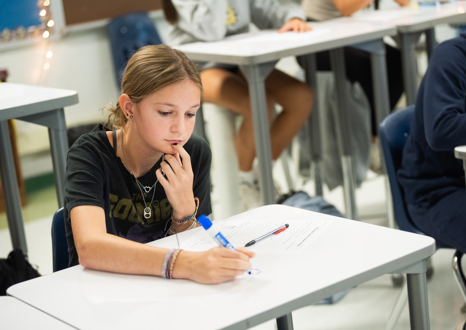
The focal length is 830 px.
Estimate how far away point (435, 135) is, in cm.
202.0
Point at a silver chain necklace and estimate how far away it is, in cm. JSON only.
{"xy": [137, 181], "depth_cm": 172.6}
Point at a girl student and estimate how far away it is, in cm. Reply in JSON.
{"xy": [146, 177], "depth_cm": 173.8}
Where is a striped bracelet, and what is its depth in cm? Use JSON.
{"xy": [171, 261], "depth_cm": 138.8}
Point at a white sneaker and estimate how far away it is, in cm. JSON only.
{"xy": [249, 196], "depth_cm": 301.0}
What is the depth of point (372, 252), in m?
1.39
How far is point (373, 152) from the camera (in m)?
3.56
